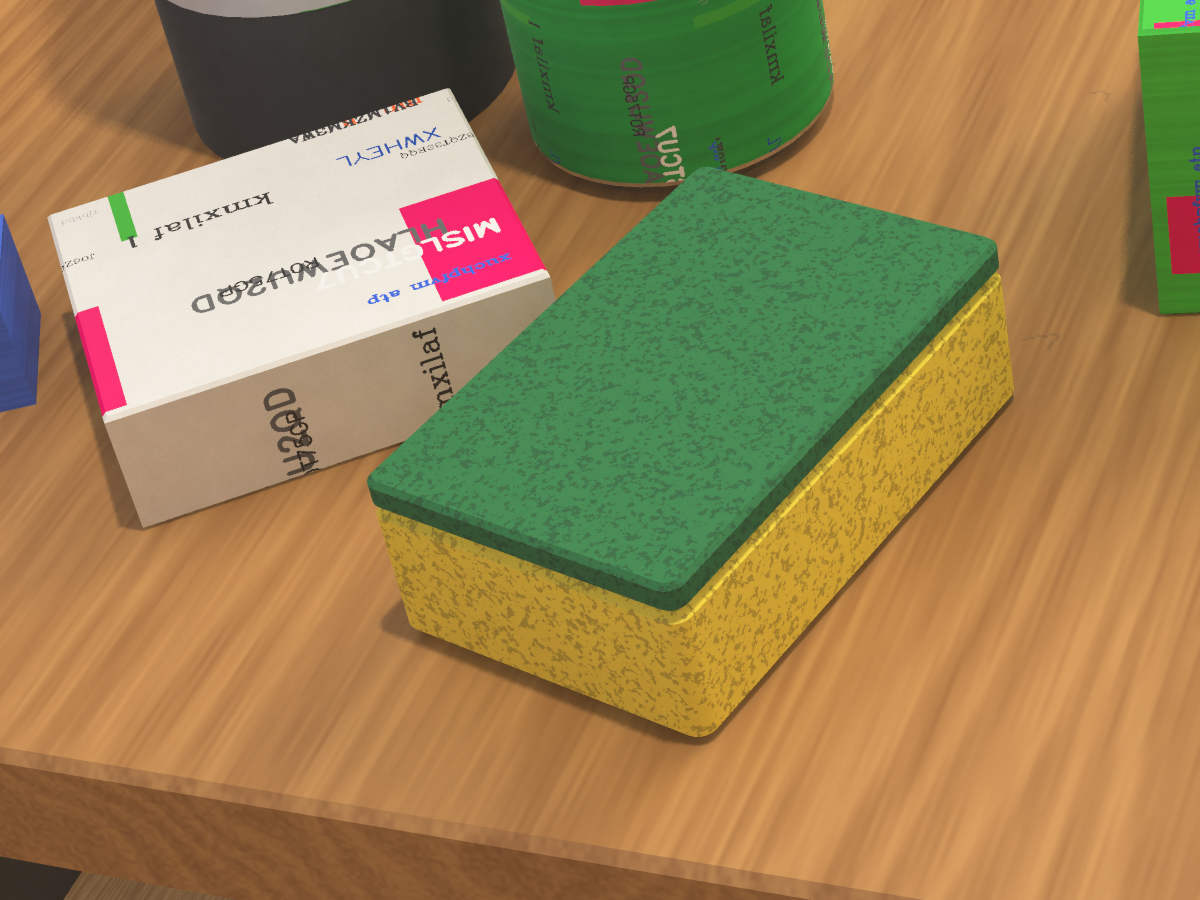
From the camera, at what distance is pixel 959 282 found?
1.647 feet

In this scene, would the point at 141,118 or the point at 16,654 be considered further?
the point at 141,118

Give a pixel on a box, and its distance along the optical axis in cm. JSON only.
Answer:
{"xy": [295, 301], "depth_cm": 54.9}

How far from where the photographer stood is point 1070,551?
495 millimetres

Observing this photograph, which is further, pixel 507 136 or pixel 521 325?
pixel 507 136

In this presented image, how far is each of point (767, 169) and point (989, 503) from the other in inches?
4.76

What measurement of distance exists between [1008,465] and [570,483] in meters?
0.086

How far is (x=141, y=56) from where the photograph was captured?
0.690 metres

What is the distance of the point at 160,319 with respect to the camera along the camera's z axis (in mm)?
553

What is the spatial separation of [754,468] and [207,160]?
0.717 ft

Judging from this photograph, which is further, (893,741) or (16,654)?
(16,654)

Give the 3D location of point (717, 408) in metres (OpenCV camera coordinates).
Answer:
(0.020, -0.007, 0.487)

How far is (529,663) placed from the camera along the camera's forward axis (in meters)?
0.492

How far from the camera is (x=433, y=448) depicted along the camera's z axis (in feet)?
1.615

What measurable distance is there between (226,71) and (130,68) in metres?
0.070

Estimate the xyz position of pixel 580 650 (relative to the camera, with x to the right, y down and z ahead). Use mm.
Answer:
(-3, 33, 479)

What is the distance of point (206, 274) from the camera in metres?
0.562

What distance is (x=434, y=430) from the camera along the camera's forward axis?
19.54 inches
